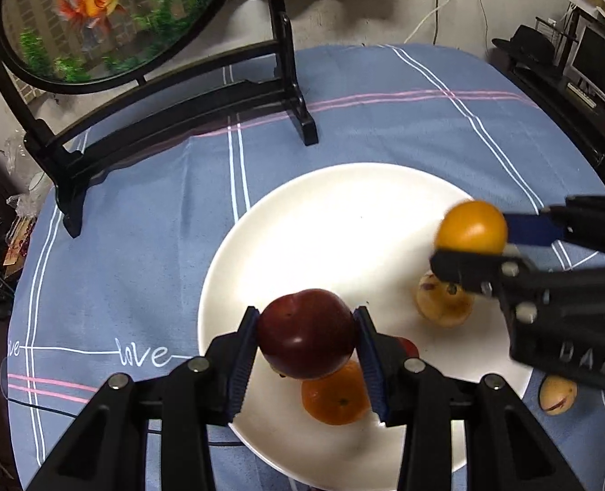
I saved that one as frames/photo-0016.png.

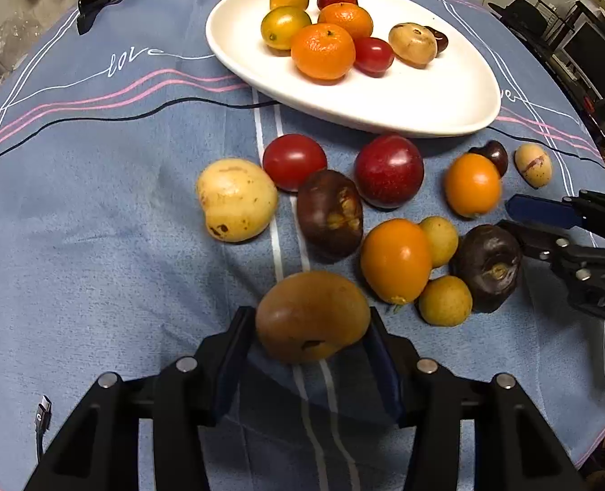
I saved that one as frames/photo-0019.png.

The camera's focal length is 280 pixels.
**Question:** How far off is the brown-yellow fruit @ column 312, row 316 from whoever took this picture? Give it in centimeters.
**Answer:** Around 9.3 centimeters.

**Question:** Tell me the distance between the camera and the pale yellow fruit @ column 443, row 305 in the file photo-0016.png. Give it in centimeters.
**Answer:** Roughly 16.6 centimeters from the viewpoint.

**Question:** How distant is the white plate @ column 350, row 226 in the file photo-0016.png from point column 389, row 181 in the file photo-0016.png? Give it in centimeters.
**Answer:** Close to 5.4 centimeters.

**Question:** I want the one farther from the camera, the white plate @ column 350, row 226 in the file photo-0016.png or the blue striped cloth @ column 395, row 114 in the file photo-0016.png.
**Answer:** The blue striped cloth is further.

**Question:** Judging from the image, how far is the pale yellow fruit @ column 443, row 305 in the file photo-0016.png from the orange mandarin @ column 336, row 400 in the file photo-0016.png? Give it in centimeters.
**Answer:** My estimate is 9.3 centimeters.

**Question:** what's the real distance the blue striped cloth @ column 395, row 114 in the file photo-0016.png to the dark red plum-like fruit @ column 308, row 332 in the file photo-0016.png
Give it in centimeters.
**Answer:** About 30.7 centimeters.

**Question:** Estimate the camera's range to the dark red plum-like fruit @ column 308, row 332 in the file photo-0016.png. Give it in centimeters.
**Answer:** Its depth is about 9.8 centimeters.

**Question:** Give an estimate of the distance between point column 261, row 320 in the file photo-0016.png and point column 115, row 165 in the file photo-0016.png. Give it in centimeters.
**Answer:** Estimated: 36.5 centimeters.

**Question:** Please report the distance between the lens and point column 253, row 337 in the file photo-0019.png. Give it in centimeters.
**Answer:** Roughly 11.8 centimeters.

